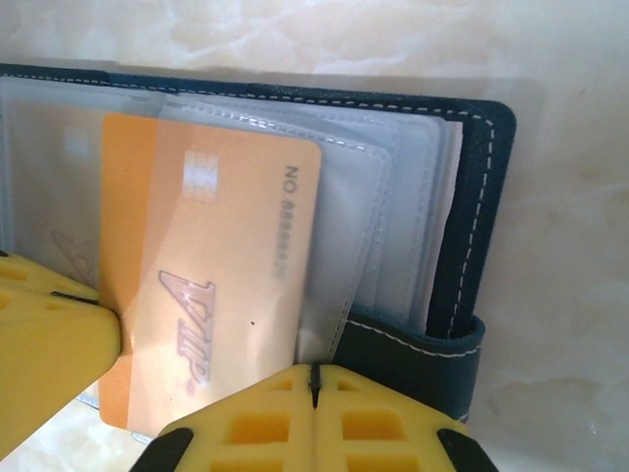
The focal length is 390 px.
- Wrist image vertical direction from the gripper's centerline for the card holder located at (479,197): up
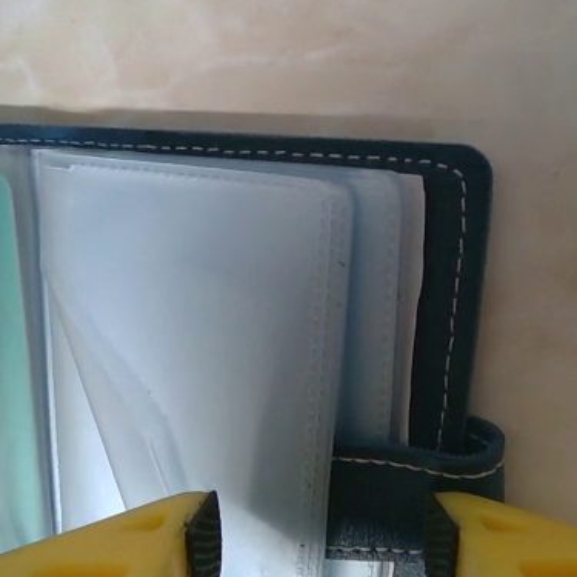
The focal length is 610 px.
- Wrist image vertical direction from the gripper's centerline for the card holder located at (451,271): up
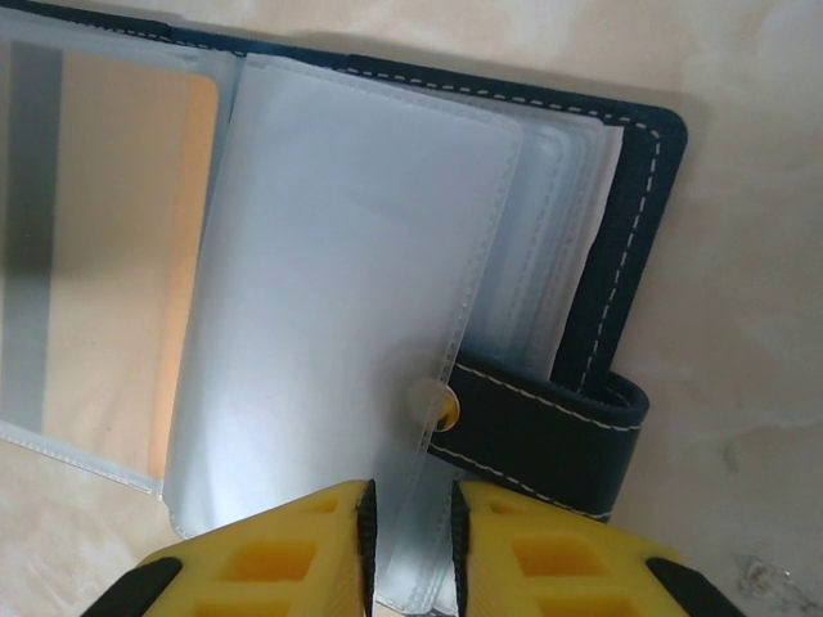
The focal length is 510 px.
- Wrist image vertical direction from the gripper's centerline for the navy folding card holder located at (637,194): up
